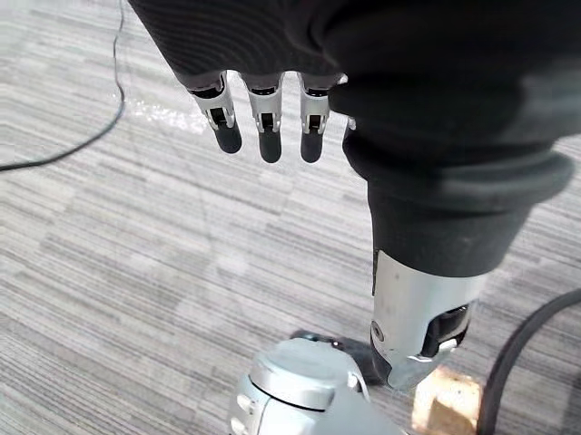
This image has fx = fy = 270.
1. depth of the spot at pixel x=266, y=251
It's 58.8 centimetres away.
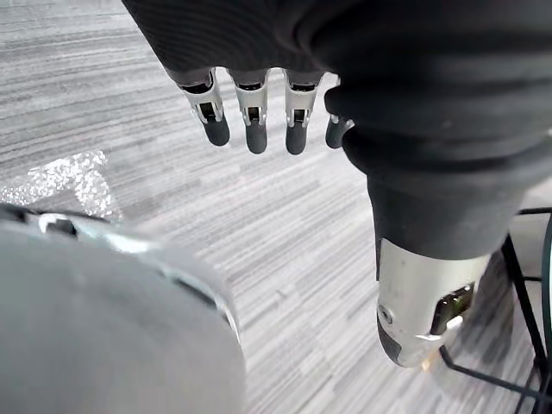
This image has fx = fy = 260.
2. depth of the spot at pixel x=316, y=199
It's 76.6 centimetres away.
